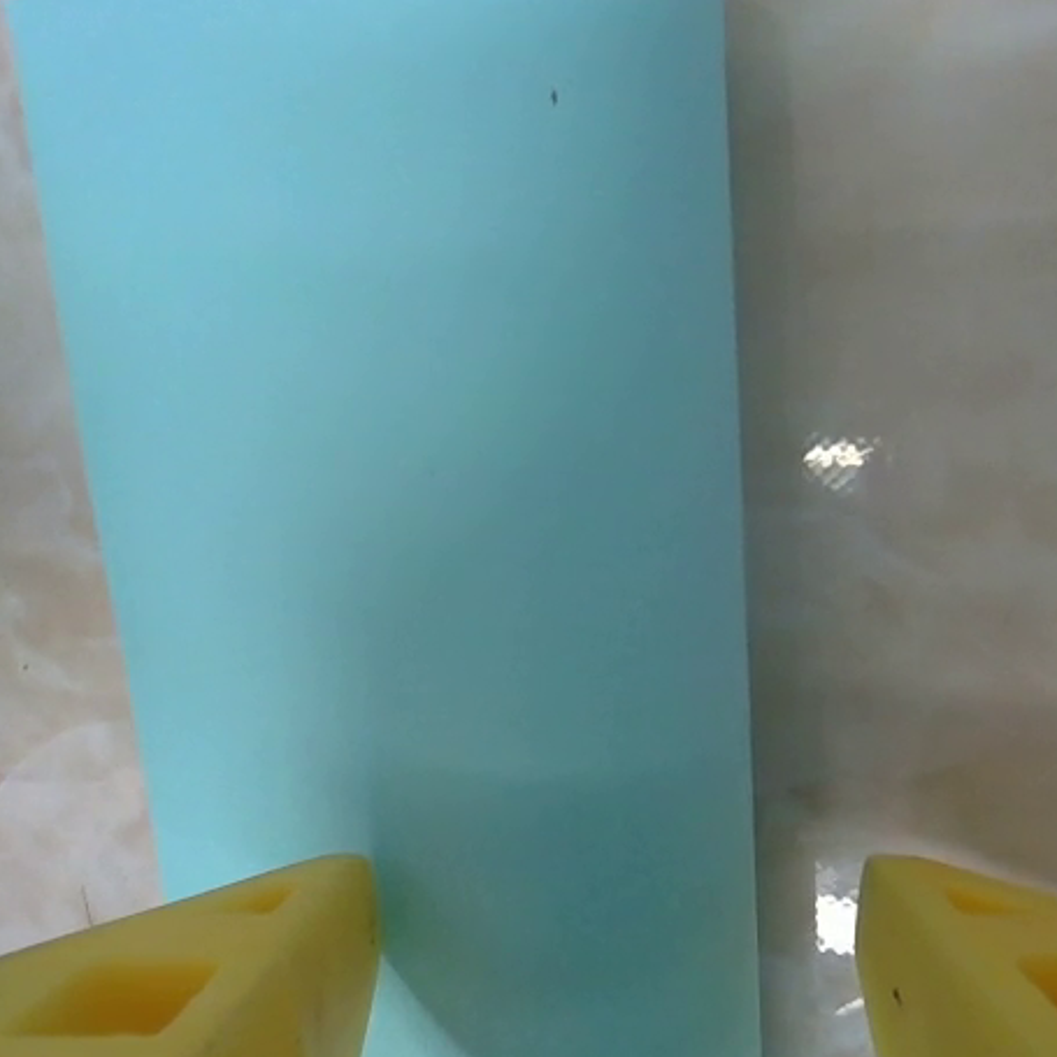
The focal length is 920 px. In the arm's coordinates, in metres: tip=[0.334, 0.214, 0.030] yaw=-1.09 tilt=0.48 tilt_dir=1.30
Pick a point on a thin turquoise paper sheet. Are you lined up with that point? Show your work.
Thin turquoise paper sheet: pixel (393, 242)
Where the gripper would land: (620, 898)
Offset right in the picture: about -0.019 m
Offset up in the picture: about 0.064 m
Picture right, in the arm's axes = (cos(yaw), sin(yaw)) = (cos(-1.09), sin(-1.09)) = (0.462, -0.887)
Picture up, in the arm's axes = (-sin(yaw), cos(yaw)) = (0.887, 0.462)
Move = offset right * picture right + offset up * picture up = -0.019 * (0.462, -0.887) + 0.064 * (0.887, 0.462) = (0.048, 0.046) m
Goal = tip + move = (0.334, 0.214) + (0.048, 0.046) = (0.382, 0.260) m
Length of the move = sqrt(0.048^2 + 0.046^2) = 0.066 m
Lined up (within 0.02 m)? 0.066 >= 0.02, so no
